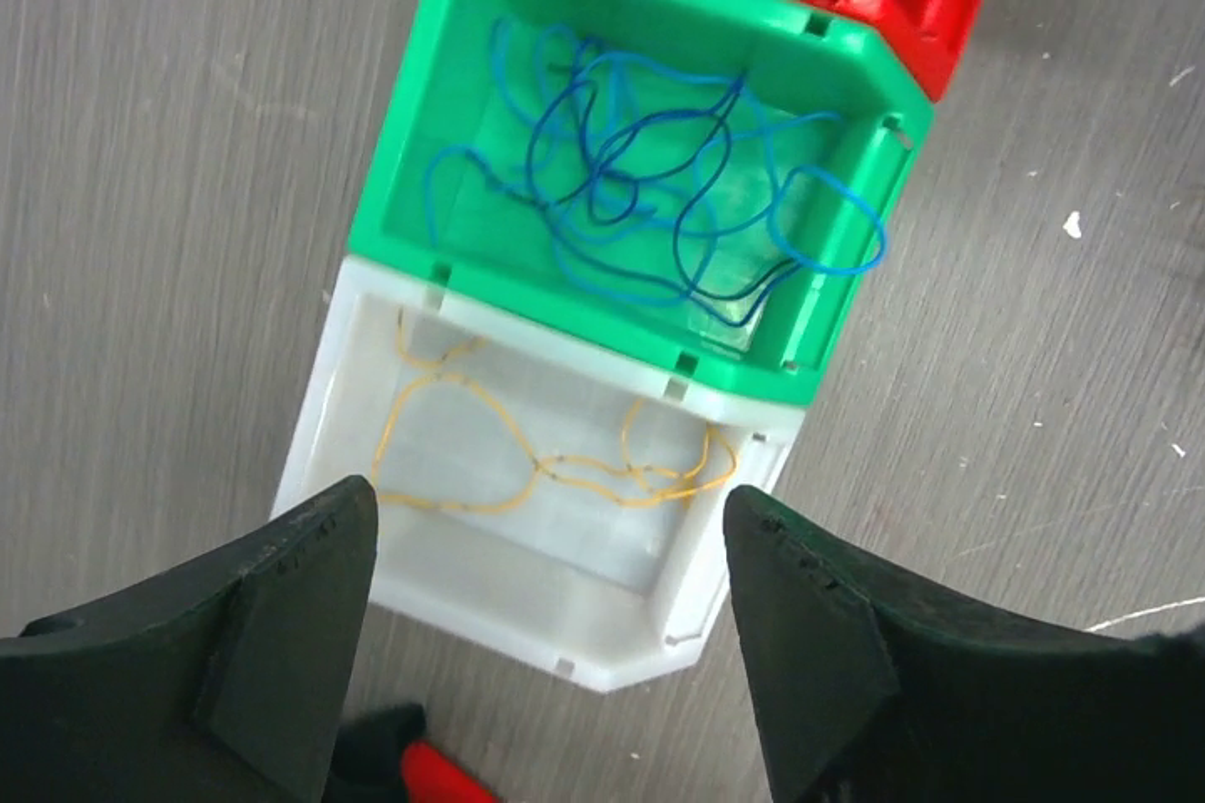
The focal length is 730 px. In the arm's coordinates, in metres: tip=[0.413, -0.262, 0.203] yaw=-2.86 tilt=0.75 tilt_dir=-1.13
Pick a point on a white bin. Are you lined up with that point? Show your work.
White bin: at (576, 581)
Where the gripper would land, going straight down: (612, 393)
Error right in the image ~ -0.016 m
Error up in the image ~ -0.088 m
Image right, in the arm's axes = (cos(yaw), sin(yaw)) = (cos(-2.86), sin(-2.86)) = (-0.961, -0.278)
Image up, in the arm's axes = (-sin(yaw), cos(yaw)) = (0.278, -0.961)
Move = error right * image right + error up * image up = -0.016 * (-0.961, -0.278) + (-0.088) * (0.278, -0.961) = (-0.009, 0.089) m
Goal = tip + move = (0.413, -0.262) + (-0.009, 0.089) = (0.404, -0.173) m
Distance to move = sqrt((-0.009)**2 + 0.089**2) = 0.089 m
Lined up (within 0.02 m)? 0.089 >= 0.02, so no
